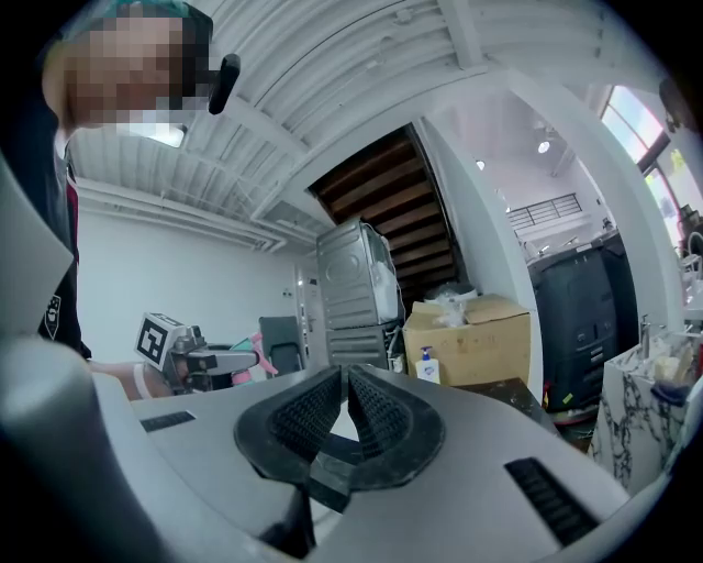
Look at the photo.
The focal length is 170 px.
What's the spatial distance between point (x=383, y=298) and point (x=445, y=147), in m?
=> About 1.240 m.
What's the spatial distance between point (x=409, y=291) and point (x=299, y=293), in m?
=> About 1.874 m.
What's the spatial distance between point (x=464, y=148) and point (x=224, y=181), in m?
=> About 2.311 m.
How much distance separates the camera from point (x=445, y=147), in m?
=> About 0.946 m.
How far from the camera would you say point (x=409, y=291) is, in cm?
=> About 254.7 cm.
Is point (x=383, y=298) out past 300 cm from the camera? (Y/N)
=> N.
